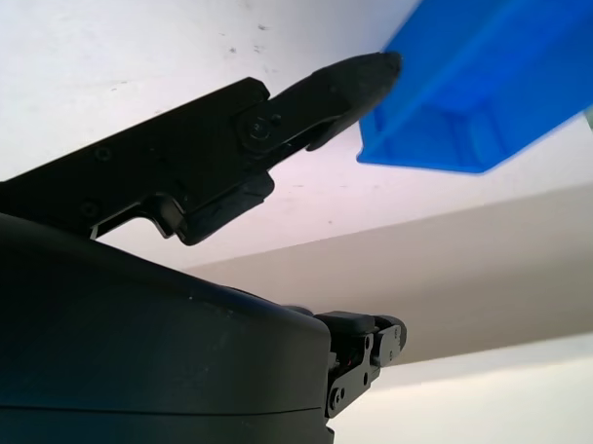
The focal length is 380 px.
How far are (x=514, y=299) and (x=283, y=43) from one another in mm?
586

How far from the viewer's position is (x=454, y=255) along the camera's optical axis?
25.50 inches

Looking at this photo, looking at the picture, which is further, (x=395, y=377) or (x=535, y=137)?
(x=395, y=377)

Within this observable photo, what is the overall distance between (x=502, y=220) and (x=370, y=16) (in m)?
0.476

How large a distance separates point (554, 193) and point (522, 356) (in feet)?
0.883

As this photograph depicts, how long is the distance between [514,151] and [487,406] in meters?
0.437

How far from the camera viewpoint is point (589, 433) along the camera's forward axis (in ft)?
2.025

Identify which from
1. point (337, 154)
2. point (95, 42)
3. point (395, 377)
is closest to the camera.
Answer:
point (95, 42)

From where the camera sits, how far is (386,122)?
0.297 m

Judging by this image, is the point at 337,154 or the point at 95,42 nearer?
the point at 95,42

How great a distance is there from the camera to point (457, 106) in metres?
0.408

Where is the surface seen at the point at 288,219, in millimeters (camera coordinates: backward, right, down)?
(-561, -12, -3)

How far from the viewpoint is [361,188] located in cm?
50.6

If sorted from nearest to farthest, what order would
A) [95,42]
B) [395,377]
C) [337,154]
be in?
1. [95,42]
2. [337,154]
3. [395,377]

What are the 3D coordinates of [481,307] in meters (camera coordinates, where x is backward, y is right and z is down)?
(-0.650, 0.319, 0.147)

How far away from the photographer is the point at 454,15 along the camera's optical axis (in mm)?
252

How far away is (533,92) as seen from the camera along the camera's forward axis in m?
0.363

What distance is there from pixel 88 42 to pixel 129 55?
1.05 inches

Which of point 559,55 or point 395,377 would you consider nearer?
point 559,55

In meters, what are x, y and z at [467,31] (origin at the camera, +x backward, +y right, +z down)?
(-0.242, 0.109, -0.122)

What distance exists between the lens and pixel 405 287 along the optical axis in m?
0.666

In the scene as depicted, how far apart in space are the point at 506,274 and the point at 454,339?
0.143 m

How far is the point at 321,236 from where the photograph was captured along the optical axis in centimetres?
64.4
